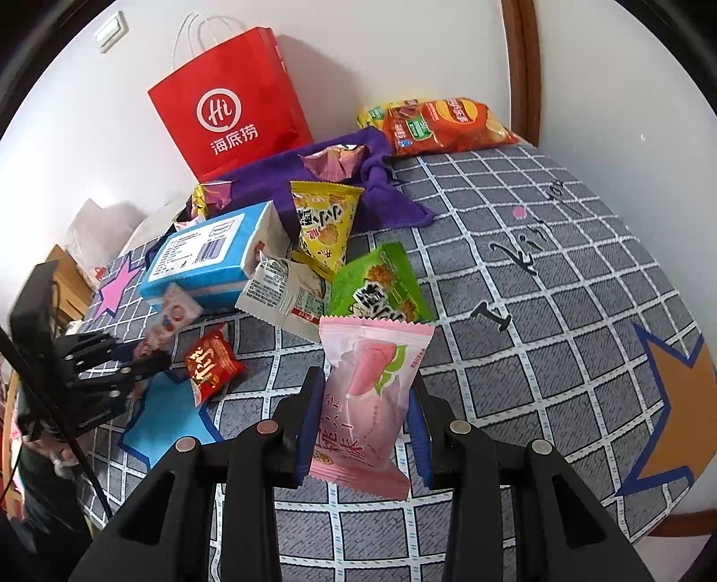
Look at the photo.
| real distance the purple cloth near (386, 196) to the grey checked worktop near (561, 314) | 184 mm |
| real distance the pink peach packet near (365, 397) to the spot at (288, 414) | 30 mm |
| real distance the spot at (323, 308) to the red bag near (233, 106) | 394 mm |
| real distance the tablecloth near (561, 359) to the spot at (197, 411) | 270 mm |
